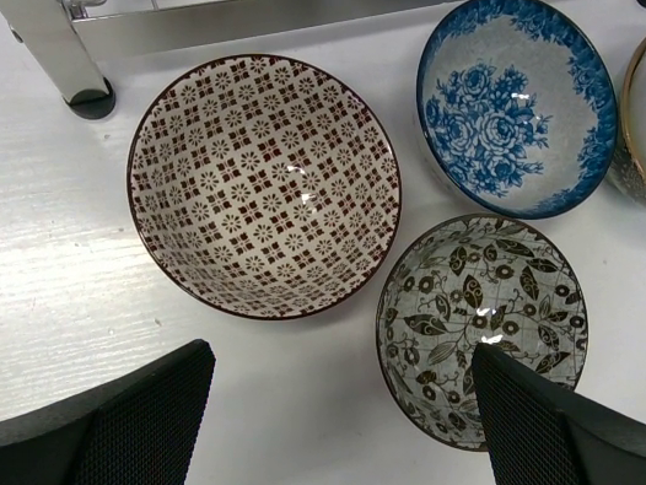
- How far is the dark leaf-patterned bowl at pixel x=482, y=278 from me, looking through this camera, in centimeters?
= 27.9
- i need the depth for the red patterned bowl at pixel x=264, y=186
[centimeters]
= 25.0
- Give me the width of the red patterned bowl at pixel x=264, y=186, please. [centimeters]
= 11.4
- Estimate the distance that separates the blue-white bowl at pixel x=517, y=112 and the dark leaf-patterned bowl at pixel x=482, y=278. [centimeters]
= 10.5
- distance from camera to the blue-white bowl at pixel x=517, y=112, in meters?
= 0.291
